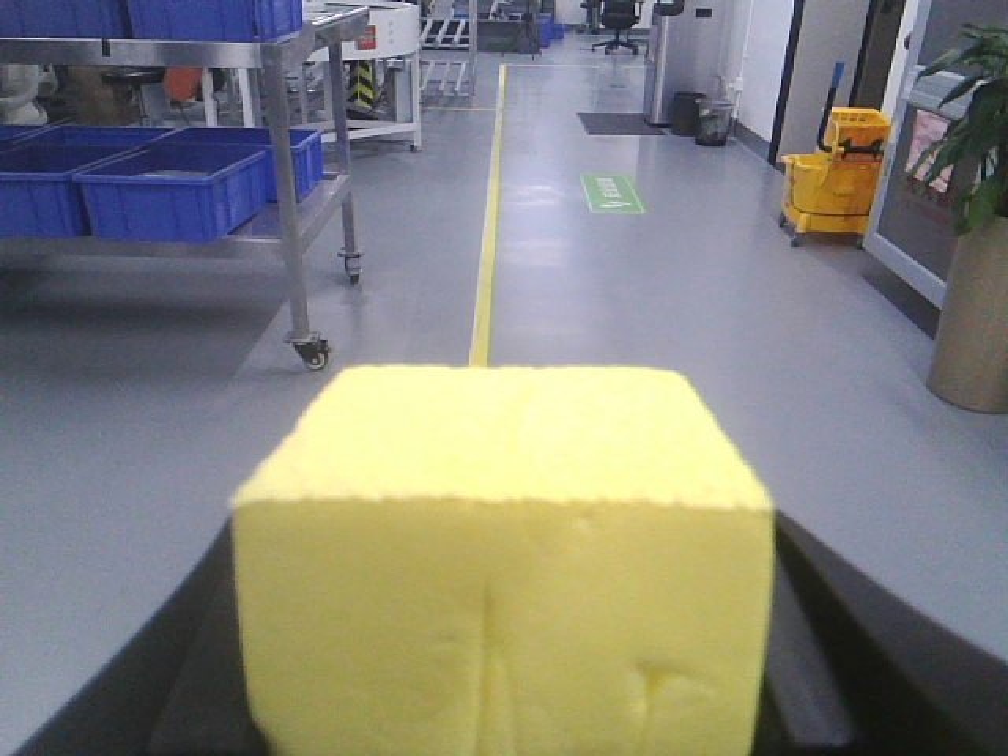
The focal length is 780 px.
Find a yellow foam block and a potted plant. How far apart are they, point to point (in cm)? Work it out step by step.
Yellow foam block: at (504, 552), depth ~ 7.7 cm
Potted plant: at (977, 268), depth ~ 190.9 cm
Difference across the image ~ 116.4 cm
Depth difference = 190.9 - 7.7 = 183.2 cm
Distance = sqrt(difference across the image**2 + depth difference**2) = sqrt(116.4**2 + 183.2**2) = 217.1 cm
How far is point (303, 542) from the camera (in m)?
0.076
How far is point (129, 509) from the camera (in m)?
1.629
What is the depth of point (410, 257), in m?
3.011
